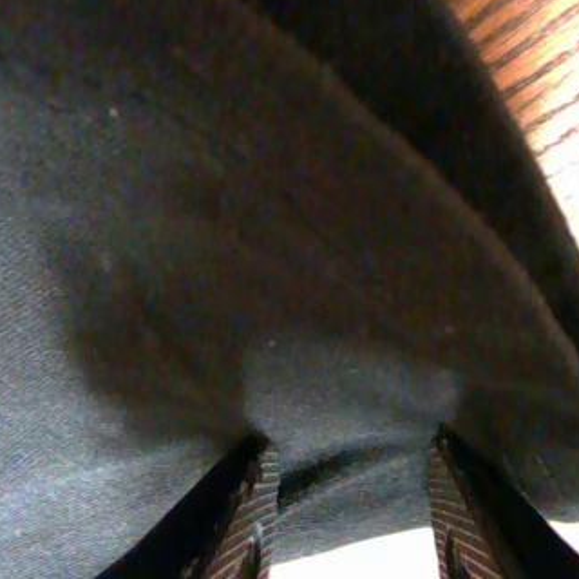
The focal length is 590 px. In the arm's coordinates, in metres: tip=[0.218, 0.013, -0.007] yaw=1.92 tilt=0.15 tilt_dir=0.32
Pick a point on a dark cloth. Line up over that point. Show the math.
Dark cloth: at (170, 219)
Going straight down, the gripper lands at: (351, 457)
Offset right in the image ≈ -0.022 m
Offset up in the image ≈ 0.045 m
Image right, in the arm's axes = (cos(yaw), sin(yaw)) = (cos(1.92), sin(1.92)) = (-0.342, 0.940)
Image up, in the arm's axes = (-sin(yaw), cos(yaw)) = (-0.940, -0.342)
Move = offset right * image right + offset up * image up = -0.022 * (-0.342, 0.940) + 0.045 * (-0.940, -0.342) = (-0.035, -0.036) m
New position = tip + move = (0.218, 0.013) + (-0.035, -0.036) = (0.183, -0.023) m
Distance to move = sqrt((-0.035)^2 + (-0.036)^2) = 0.050 m
Lined up to begin with (within 0.02 m)? 0.050 >= 0.02, so no
